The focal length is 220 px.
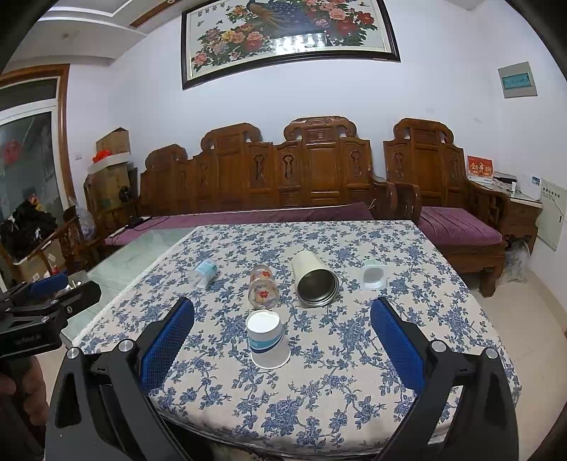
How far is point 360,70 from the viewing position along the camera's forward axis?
1176mm

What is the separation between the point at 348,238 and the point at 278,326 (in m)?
0.510

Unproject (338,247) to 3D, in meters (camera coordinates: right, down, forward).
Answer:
(0.180, 0.026, 0.684)

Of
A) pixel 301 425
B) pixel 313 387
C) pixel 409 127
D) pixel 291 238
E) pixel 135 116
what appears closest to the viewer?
pixel 301 425

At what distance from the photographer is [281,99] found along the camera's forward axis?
54.73 inches

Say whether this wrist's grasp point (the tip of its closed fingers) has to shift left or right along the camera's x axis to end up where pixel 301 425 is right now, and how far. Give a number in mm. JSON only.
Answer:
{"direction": "right", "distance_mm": 25}

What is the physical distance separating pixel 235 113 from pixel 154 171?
3.204 ft

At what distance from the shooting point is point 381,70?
1.133 meters

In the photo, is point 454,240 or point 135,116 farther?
point 135,116

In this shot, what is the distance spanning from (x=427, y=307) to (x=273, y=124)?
1.537m

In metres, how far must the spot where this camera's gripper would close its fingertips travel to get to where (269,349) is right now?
0.217

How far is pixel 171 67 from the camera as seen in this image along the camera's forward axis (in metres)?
1.387

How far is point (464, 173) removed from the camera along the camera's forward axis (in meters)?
1.183

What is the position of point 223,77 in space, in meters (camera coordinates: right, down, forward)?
(-0.479, -1.322, 1.382)

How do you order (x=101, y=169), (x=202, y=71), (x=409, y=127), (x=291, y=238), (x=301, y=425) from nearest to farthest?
1. (x=301, y=425)
2. (x=291, y=238)
3. (x=409, y=127)
4. (x=202, y=71)
5. (x=101, y=169)

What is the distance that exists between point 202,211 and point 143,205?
2.508ft

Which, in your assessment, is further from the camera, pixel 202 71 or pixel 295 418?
pixel 202 71

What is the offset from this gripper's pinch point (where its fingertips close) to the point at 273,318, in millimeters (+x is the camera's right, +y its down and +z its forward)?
(-15, 85, 188)

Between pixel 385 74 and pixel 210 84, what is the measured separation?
4.586 ft

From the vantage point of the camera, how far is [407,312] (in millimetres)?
383

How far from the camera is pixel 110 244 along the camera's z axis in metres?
1.343

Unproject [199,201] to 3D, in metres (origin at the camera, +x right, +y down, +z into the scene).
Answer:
(-0.697, -0.312, 1.728)

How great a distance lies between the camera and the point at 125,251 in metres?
0.847

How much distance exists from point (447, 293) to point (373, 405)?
1.094 feet

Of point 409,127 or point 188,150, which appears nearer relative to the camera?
point 409,127

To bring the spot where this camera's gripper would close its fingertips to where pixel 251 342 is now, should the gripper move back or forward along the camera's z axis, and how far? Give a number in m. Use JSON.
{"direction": "forward", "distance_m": 0.178}

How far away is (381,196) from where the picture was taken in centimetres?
107.5
